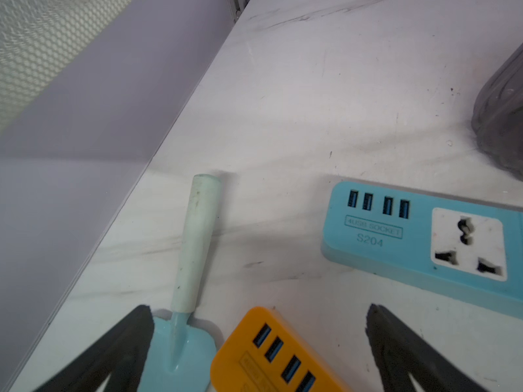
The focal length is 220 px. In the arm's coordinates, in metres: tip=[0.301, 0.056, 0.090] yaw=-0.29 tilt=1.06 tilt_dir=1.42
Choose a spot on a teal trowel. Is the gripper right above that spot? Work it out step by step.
Teal trowel: at (195, 237)
Where the gripper would land: (280, 324)
Error right in the picture ≈ -0.066 m
Error up in the picture ≈ 0.058 m
Picture right, in the arm's axes = (cos(yaw), sin(yaw)) = (cos(-0.29), sin(-0.29)) = (0.958, -0.286)
Picture up, in the arm's axes = (-sin(yaw), cos(yaw)) = (0.286, 0.958)
Move = error right × picture right + error up × picture up = -0.066 × (0.958, -0.286) + 0.058 × (0.286, 0.958) = (-0.047, 0.074) m
Goal = tip + move = (0.301, 0.056) + (-0.047, 0.074) = (0.254, 0.130) m
Length of the move = √((-0.047)² + 0.074²) = 0.088 m
Lined up (within 0.02 m)? 0.088 ≥ 0.02, so no
